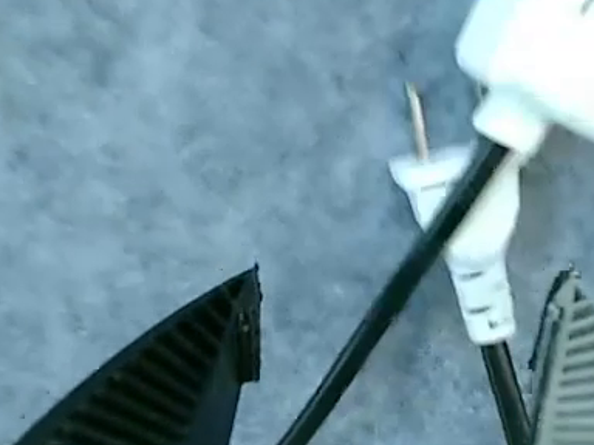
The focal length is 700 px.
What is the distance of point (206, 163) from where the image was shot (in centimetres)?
13.7

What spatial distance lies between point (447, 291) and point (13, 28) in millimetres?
101

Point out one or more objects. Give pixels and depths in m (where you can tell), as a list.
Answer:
- black cord [344,359]
- small white plug [464,230]: 0.129 m

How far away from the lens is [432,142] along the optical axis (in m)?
0.14

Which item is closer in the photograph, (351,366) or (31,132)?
(31,132)

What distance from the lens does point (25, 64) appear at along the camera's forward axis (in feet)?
0.42

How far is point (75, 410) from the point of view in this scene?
3.65 inches

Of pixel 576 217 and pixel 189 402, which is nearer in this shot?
pixel 189 402

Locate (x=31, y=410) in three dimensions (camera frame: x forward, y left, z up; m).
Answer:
(0.166, 0.062, -0.044)

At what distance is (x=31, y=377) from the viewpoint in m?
0.16

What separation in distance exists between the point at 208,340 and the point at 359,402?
68 mm

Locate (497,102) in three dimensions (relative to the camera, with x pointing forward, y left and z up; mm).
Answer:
(117, -34, 20)

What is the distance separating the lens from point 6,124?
0.13m

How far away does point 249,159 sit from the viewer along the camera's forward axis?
0.450ft

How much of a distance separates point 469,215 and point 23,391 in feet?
0.36

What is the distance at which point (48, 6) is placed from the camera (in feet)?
0.41

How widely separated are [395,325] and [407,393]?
0.79 inches

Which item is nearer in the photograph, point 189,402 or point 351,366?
point 189,402
